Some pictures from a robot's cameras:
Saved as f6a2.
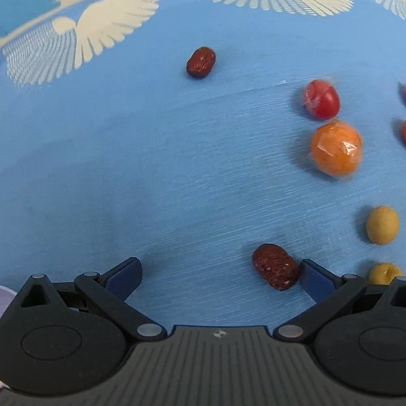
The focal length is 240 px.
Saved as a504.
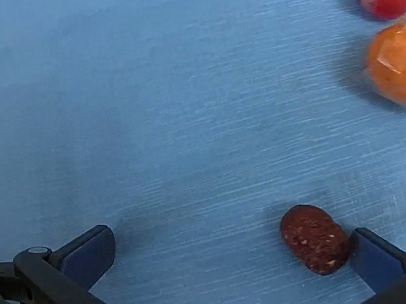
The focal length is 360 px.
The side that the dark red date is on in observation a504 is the right.
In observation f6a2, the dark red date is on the right.
